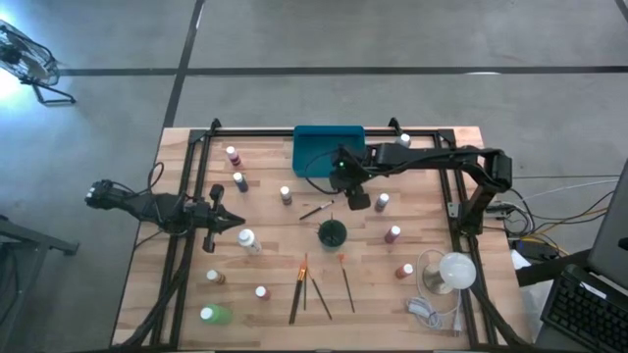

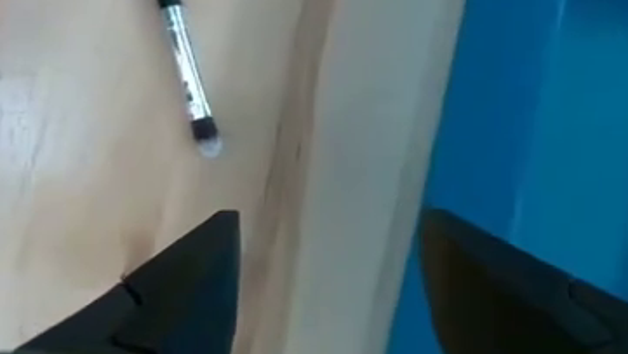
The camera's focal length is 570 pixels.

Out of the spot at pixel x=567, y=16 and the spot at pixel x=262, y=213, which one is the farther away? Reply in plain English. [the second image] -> In terms of distance to the camera, between the spot at pixel x=567, y=16 and the spot at pixel x=262, y=213 the larger belongs to the spot at pixel x=567, y=16.
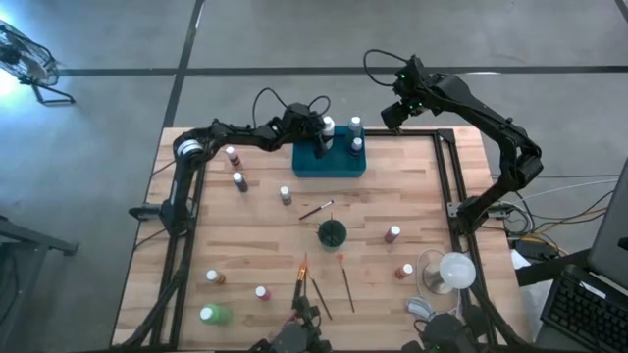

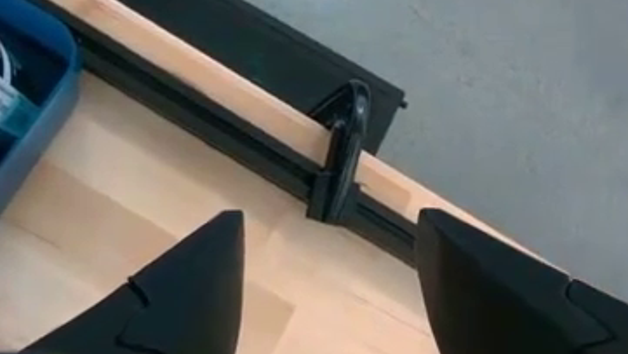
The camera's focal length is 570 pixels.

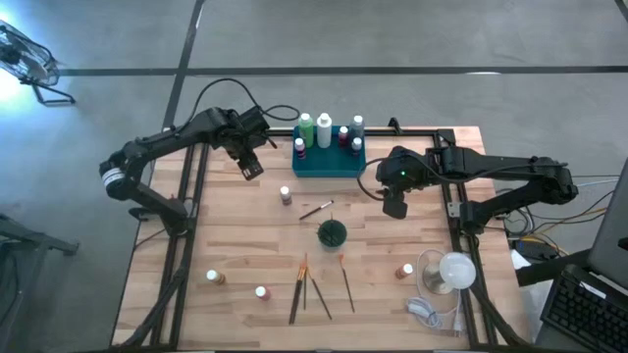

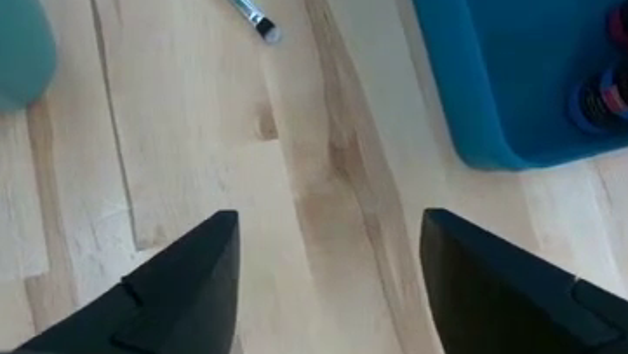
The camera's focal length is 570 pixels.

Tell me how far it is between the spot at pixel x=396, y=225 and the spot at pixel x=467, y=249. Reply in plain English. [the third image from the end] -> Measured point to point, the spot at pixel x=396, y=225 and the spot at pixel x=467, y=249 are 9.2 inches apart.
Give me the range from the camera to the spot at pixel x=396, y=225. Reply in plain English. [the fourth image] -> The range from the camera to the spot at pixel x=396, y=225 is 12.5 inches.
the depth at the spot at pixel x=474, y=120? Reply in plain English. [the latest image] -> The spot at pixel x=474, y=120 has a depth from the camera of 11.4 inches.
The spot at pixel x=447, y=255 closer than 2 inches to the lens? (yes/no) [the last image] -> No
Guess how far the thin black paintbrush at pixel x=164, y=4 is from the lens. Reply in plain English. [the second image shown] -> The distance from the camera to the thin black paintbrush at pixel x=164, y=4 is 7.7 inches.
